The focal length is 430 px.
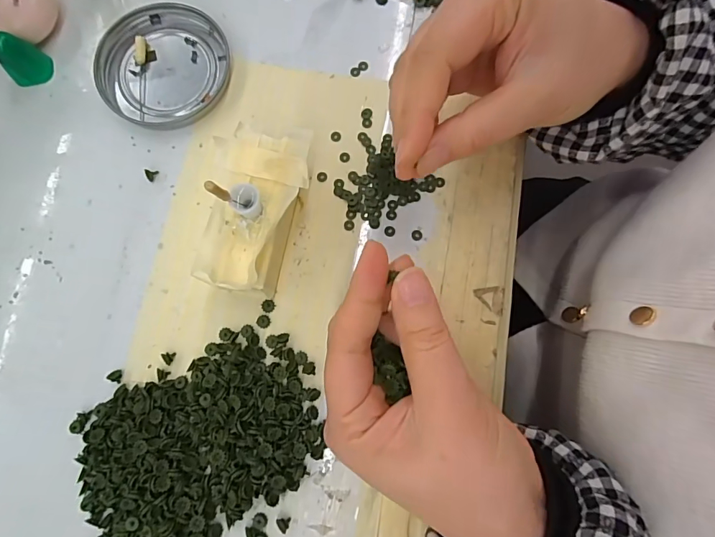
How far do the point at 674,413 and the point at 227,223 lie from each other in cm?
22.0

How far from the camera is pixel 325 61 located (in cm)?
26.0

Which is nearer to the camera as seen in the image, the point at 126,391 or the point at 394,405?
the point at 394,405

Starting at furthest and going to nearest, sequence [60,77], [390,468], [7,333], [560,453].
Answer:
[60,77], [7,333], [560,453], [390,468]

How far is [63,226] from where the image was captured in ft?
0.784

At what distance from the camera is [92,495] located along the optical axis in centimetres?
21.1

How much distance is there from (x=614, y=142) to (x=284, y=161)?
16.3cm

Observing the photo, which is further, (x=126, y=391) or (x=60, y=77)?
(x=60, y=77)

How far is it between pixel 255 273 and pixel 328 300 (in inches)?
1.86

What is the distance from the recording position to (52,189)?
0.243m

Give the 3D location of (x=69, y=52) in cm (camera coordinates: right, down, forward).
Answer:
(-18.2, -13.6, 25.9)

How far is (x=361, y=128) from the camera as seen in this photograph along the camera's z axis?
0.831ft

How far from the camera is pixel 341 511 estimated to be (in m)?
0.218

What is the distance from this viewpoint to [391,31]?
0.871 ft

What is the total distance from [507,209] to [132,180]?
0.718 feet

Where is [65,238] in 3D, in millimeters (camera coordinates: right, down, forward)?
(-169, -18, 239)

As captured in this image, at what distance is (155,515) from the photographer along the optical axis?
202mm

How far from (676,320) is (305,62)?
240mm

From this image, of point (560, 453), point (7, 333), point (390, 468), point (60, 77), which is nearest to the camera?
point (390, 468)

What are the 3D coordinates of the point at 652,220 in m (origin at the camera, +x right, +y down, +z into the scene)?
(0.156, -0.026, 0.235)

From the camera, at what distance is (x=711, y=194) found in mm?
212

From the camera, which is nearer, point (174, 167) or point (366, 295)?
point (366, 295)

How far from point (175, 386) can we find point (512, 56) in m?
0.224
